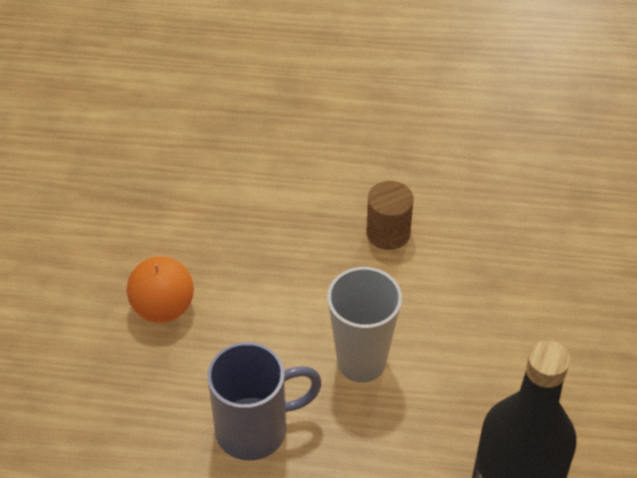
The cup located at (363,307) is how far from the camera? Round it. Answer in a sentence.
Answer:
Relative to the camera, the cup located at (363,307) sits at a depth of 124 centimetres.
Please compute the straight-line distance between pixel (471,262) and the cylinder located at (389,215). Round it. Answer in a sentence.
Answer:
The distance from pixel (471,262) to the cylinder located at (389,215) is 11 centimetres.
How far off is the cylinder located at (389,215) from whoever took this picture? Round it. Answer in a sentence.
Answer:
The picture puts the cylinder located at (389,215) at a depth of 131 centimetres.
